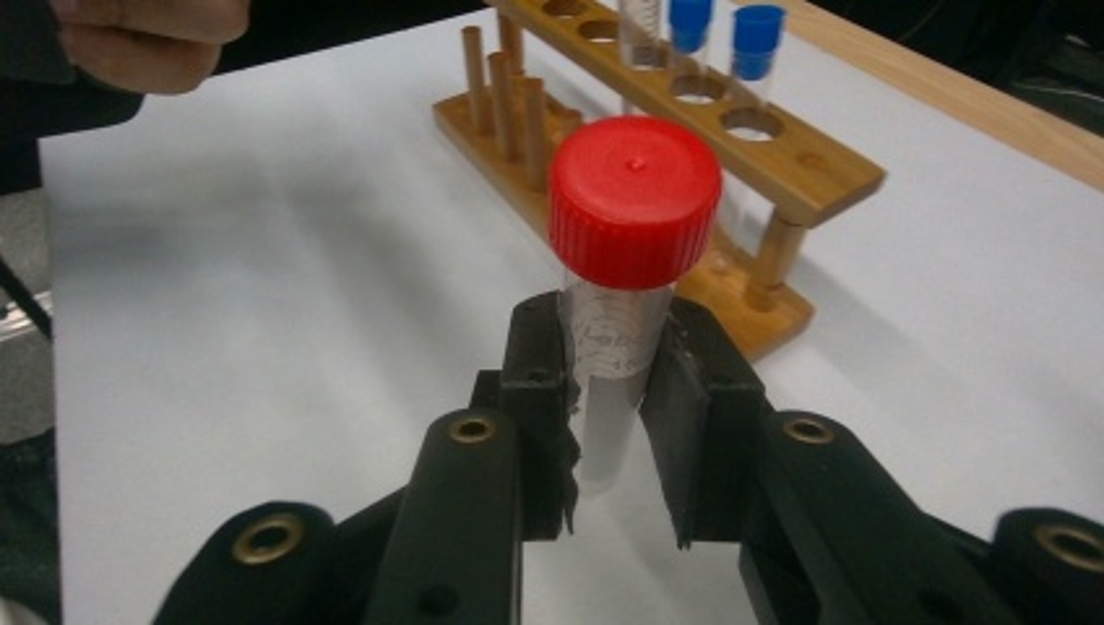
Prompt: Judging sizes from this photo as if everything were the same distance away, would you underestimate or overestimate the size of the blue cap at [688, 32] relative to the red cap at [634, 186]?
Response: underestimate

Prompt: Would the red cap at [634, 186] need a longer hook than the blue cap at [688, 32] to pull it in to the camera?
Response: no

